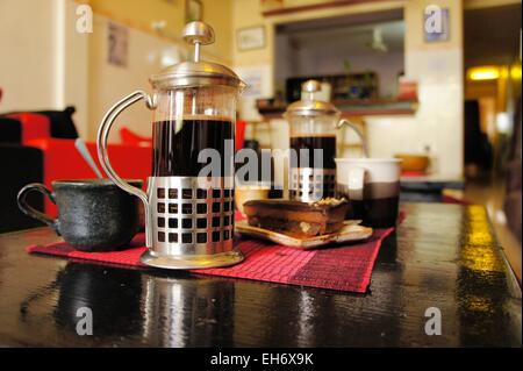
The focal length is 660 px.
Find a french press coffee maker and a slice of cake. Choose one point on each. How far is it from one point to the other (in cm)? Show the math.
French press coffee maker: at (186, 159), depth ≈ 59.4 cm
Slice of cake: at (296, 216), depth ≈ 68.5 cm
Gap in the image plane ≈ 11.9 cm
Depth gap = 68.5 − 59.4 = 9.1 cm
Straight-line distance = √(gap in the image plane² + depth gap²) = √(11.9² + 9.1²) = 15.0 cm
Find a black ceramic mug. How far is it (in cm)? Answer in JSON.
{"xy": [88, 213], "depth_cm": 63.4}
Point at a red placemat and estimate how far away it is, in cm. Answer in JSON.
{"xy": [260, 263], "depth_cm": 60.5}
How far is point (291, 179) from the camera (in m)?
0.86
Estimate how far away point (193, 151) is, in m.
0.60
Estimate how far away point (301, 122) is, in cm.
87.2
